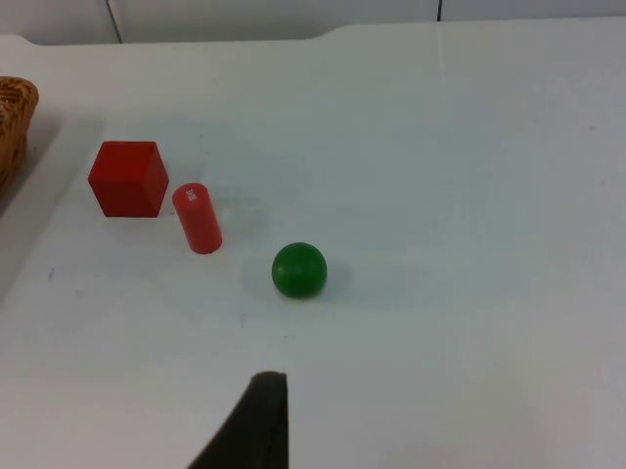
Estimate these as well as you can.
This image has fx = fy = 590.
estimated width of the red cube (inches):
3
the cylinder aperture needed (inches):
1
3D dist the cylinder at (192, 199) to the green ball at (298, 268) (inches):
4
